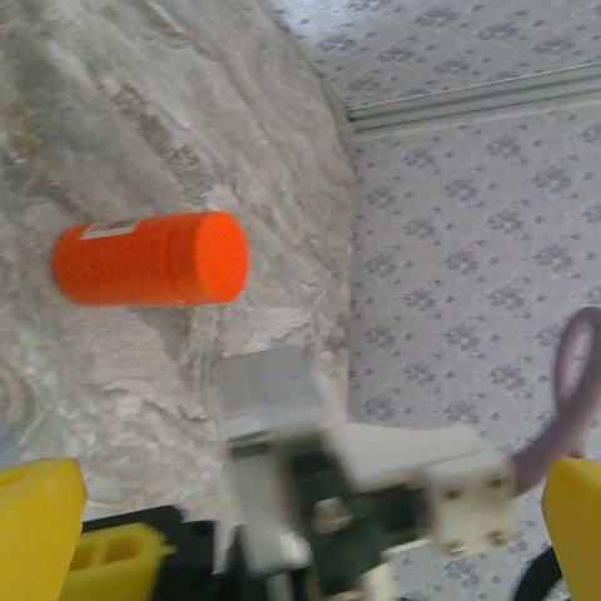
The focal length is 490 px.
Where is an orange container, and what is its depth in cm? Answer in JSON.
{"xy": [168, 259], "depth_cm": 25.6}
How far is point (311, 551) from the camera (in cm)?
9.0
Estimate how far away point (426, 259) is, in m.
0.779
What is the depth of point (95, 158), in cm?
32.6
